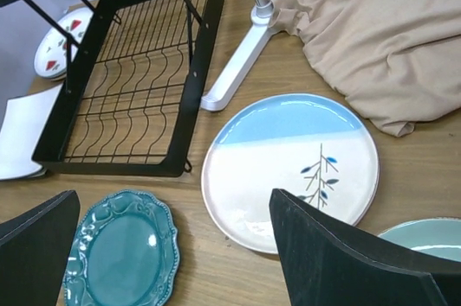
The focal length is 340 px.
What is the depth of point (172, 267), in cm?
42.5
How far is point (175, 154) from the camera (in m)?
0.463
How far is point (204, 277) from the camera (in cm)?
42.2
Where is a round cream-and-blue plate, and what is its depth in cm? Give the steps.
Position in the image: (298, 143)
Endpoints: (204, 199), (372, 139)
Span in the image = √((372 - 204)² + (199 - 139)²) = 178 px
Actual span ≈ 20.8 cm
Distance = focal length · actual span / span in the image = 340 · 20.8 / 178 = 39.7 cm
